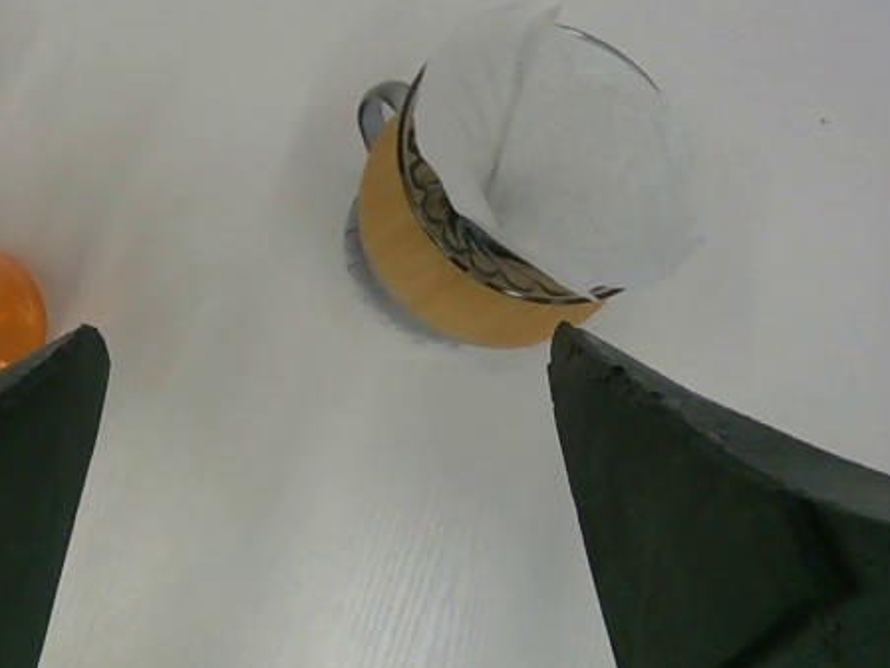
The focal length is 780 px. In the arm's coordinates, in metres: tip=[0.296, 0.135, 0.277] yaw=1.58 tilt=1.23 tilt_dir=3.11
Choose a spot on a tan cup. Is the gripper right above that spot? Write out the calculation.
Tan cup: pixel (509, 303)
Going straight down, the gripper lands at: (272, 457)
Offset right in the image ~ 0.082 m
Offset up in the image ~ 0.046 m
Image right, in the arm's axes = (cos(yaw), sin(yaw)) = (cos(1.58), sin(1.58)) = (-0.009, 1.000)
Image up, in the arm's axes = (-sin(yaw), cos(yaw)) = (-1.000, -0.009)
Move = offset right * image right + offset up * image up = 0.082 * (-0.009, 1.000) + 0.046 * (-1.000, -0.009) = (-0.047, 0.082) m
Goal = tip + move = (0.296, 0.135) + (-0.047, 0.082) = (0.249, 0.217) m
Length of the move = sqrt((-0.047)**2 + 0.082**2) = 0.095 m
Lined up (within 0.02 m)? 0.095 >= 0.02, so no
